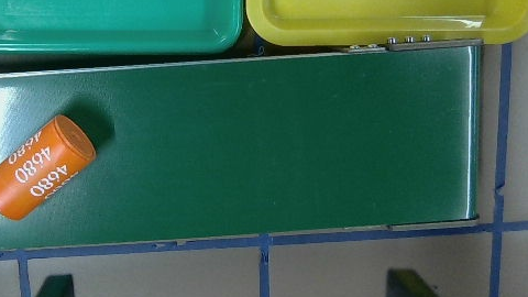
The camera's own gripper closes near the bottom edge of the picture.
How far must the fingertips go to be at the orange cylinder? Give it in mm.
=> 264 mm
